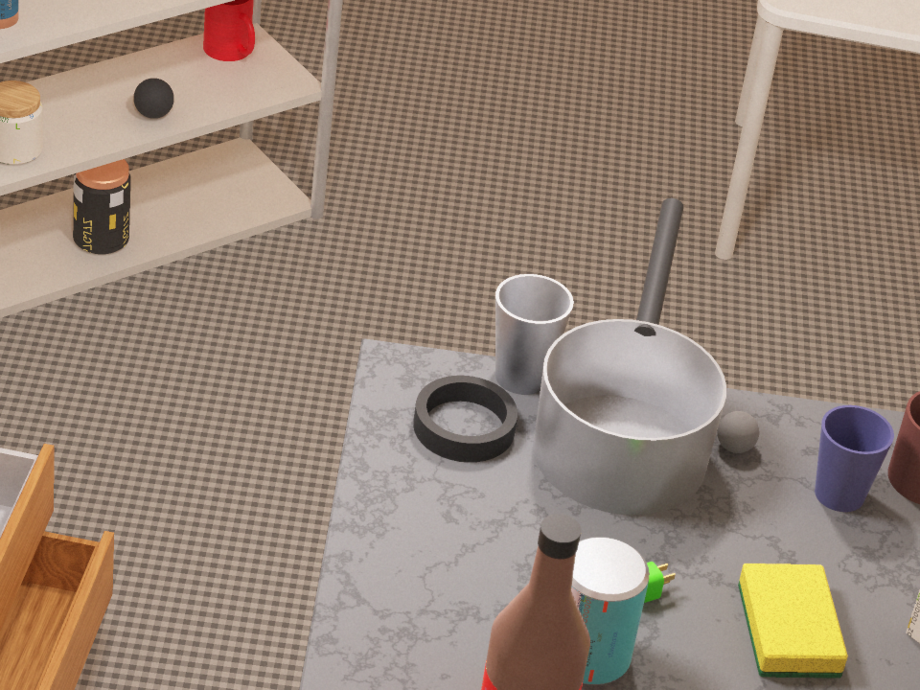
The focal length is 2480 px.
**Question:** Determine whether the cup seen at [527, 329] is located at a distance greater than 4 feet from the camera.
**Answer:** Yep

**Question:** What's the z-distance of the pot seen at [630, 399] from the camera? A rough figure will do. Spell it out.
**Answer:** Eight feet

**Question:** Pixel [729, 325] or pixel [586, 632]: which one is farther away from the camera?
**Answer:** Pixel [729, 325]

**Question:** Could you figure out which of pixel [419, 438] and pixel [724, 356] is farther away?
**Answer:** Pixel [724, 356]

**Question:** Report the point-to-point distance between pixel [419, 438] and pixel [724, 356]. A rough figure will do. Spell it out.
**Answer:** Five feet

